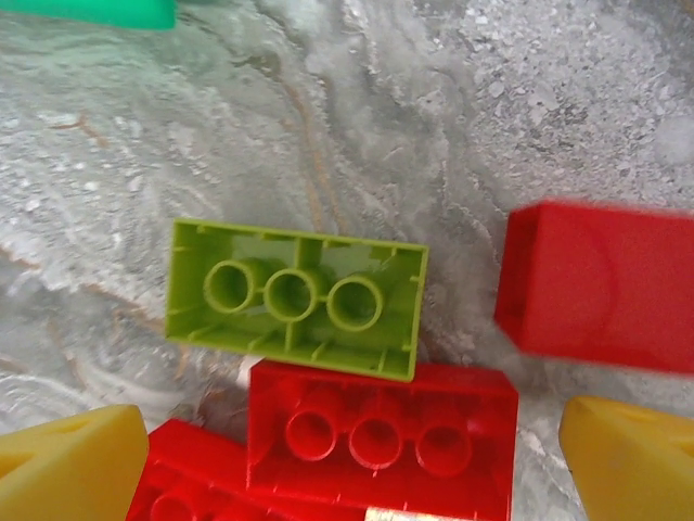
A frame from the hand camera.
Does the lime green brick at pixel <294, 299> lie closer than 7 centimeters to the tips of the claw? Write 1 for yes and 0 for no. 1
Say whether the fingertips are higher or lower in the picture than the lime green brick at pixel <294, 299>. lower
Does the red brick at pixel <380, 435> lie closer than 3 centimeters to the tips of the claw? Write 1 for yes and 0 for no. 1
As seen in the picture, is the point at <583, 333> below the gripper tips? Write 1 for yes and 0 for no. 0
